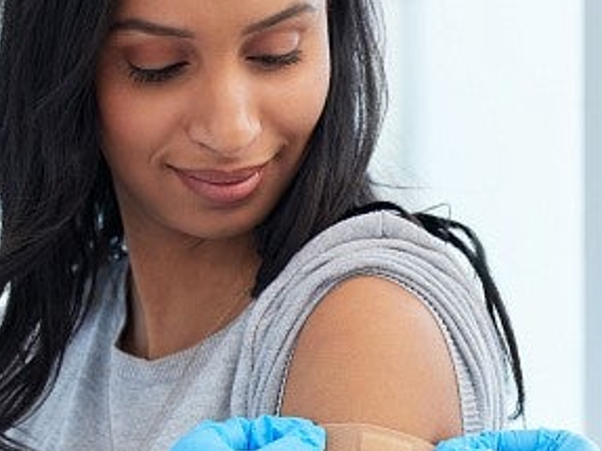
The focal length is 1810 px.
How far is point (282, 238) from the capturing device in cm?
144

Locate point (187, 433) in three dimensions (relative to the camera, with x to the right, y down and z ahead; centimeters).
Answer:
(-9, 16, 138)

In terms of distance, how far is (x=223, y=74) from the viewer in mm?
1361

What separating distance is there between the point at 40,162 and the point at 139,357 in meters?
0.18

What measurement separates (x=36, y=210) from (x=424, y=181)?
88 cm

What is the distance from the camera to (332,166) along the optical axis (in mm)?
1447

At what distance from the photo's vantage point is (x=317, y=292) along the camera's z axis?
1.34 metres

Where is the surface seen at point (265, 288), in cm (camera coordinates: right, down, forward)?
(-3, 5, 141)

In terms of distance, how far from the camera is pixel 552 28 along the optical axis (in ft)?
7.42

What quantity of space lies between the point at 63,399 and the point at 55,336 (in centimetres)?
7

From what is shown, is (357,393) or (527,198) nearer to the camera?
(357,393)

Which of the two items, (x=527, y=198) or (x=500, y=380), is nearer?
(x=500, y=380)

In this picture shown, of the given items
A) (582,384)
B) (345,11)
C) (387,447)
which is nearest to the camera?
(387,447)

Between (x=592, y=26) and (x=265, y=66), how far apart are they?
32.1 inches

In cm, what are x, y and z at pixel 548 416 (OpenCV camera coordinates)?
(31, 24, 225)

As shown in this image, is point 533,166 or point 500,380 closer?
point 500,380

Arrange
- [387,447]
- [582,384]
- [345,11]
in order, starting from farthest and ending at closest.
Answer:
[582,384], [345,11], [387,447]

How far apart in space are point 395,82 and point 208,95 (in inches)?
37.7

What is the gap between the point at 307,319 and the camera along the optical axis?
134cm

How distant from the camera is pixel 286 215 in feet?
4.74

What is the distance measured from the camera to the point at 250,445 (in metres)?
1.29

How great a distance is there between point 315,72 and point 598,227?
0.77 meters

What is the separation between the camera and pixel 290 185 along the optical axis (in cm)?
146
